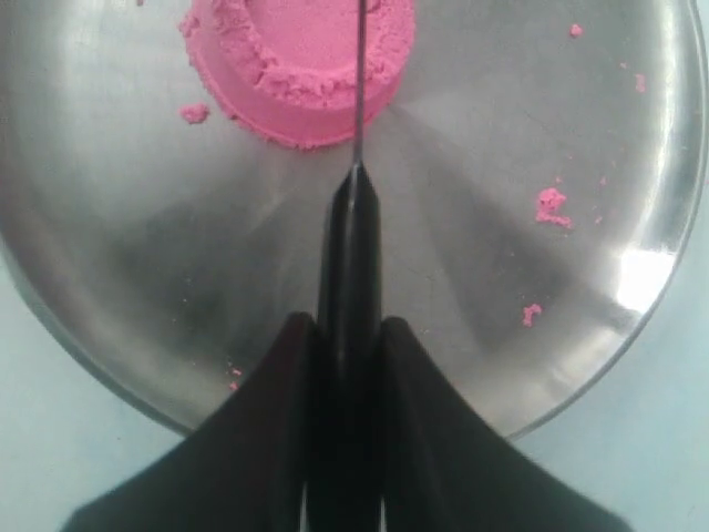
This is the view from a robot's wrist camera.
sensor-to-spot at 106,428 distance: 16.6 centimetres
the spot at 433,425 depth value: 8.0 centimetres
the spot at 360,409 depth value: 10.9 centimetres
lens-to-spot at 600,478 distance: 21.2 centimetres
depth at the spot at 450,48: 19.5 centimetres
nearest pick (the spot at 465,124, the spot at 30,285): The spot at 30,285
